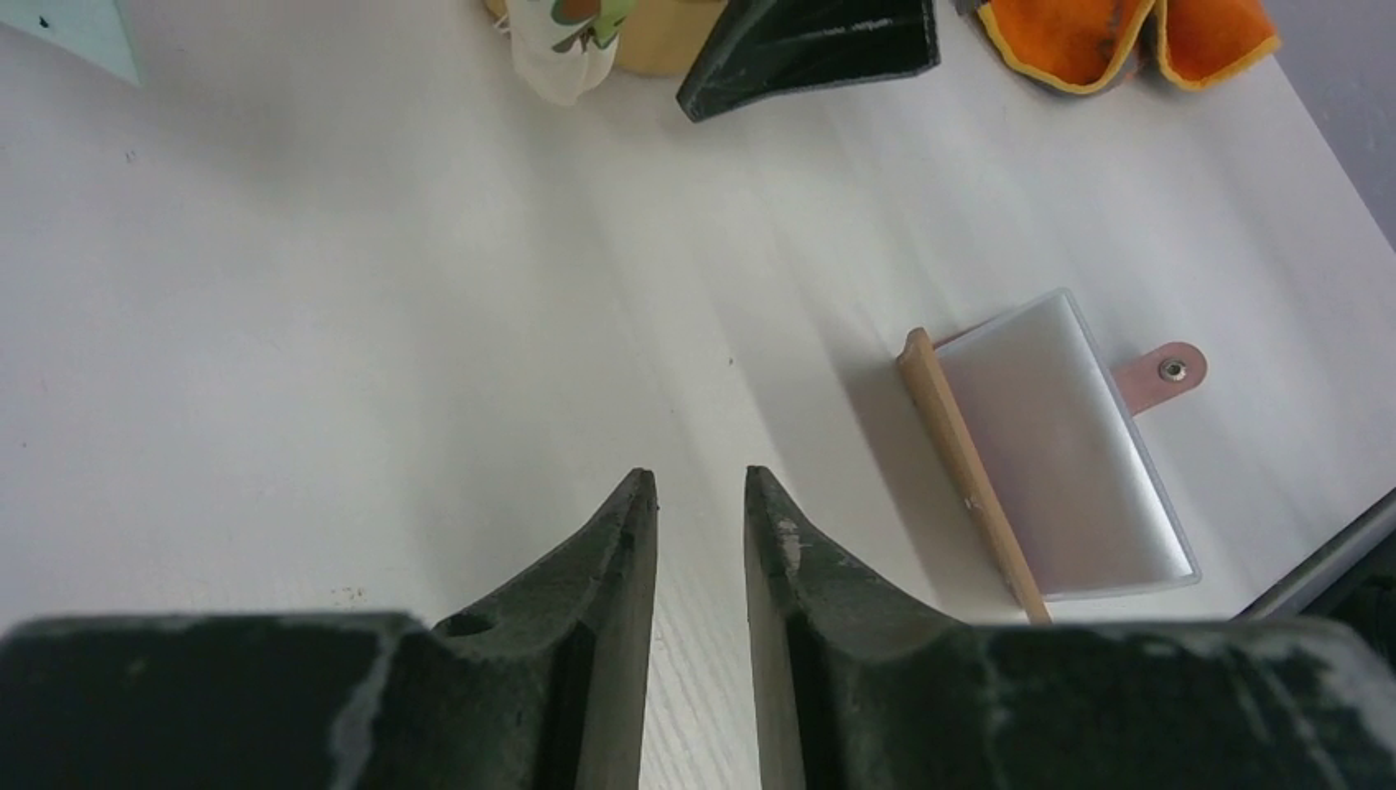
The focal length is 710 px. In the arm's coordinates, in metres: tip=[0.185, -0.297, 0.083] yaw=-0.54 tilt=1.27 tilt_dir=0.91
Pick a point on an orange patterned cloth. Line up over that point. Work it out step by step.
Orange patterned cloth: at (1069, 41)
Where the gripper would land: (614, 543)
Gap right in the image ≈ 0.225 m
Gap up in the image ≈ 0.265 m
Image right, in the arm's axes = (cos(yaw), sin(yaw)) = (cos(-0.54), sin(-0.54)) = (0.858, -0.514)
Image up, in the arm's axes = (-sin(yaw), cos(yaw)) = (0.514, 0.858)
Move = gap right × image right + gap up × image up = 0.225 × (0.858, -0.514) + 0.265 × (0.514, 0.858) = (0.329, 0.112) m
Target = tip + move = (0.185, -0.297) + (0.329, 0.112) = (0.514, -0.185) m
Length of the move = √(0.329² + 0.112²) = 0.348 m
Already lined up (within 0.02 m)? 0.348 ≥ 0.02, so no
